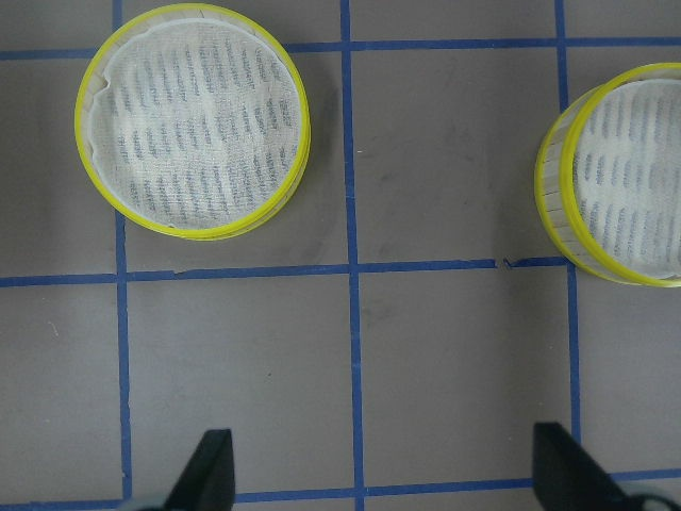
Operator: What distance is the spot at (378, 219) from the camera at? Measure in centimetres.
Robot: 52.4
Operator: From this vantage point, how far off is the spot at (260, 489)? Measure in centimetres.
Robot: 51.8
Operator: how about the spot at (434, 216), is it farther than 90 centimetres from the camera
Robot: nope
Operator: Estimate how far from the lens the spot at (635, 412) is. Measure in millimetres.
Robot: 535
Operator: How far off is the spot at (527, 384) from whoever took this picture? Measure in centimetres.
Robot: 53.0
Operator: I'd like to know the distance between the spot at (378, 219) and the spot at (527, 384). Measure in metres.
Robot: 0.240
